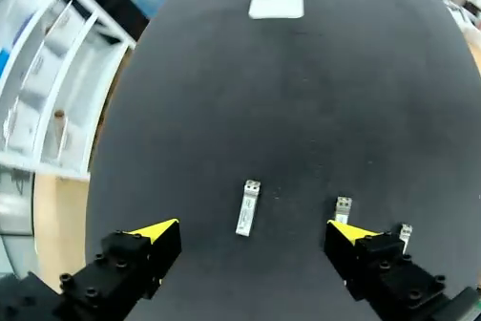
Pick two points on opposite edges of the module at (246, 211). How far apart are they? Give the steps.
Actual size ≈ 5.7 cm
Opposite edges: (242, 235), (253, 180)
Size in pixels = √((253 − 242)² + (235 − 180)²) = 56 px
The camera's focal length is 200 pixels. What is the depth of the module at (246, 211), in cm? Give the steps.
Depth = focal length × actual size ÷ size in pixels = 200 × 5.7 ÷ 56 = 20.4 cm
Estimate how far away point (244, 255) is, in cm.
18.5
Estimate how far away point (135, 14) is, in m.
1.253
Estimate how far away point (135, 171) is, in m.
0.234
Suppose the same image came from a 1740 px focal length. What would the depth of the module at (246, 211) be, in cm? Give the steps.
Depth = focal length × actual size ÷ size in pixels = 1740 × 5.7 ÷ 56 = 177.1 cm
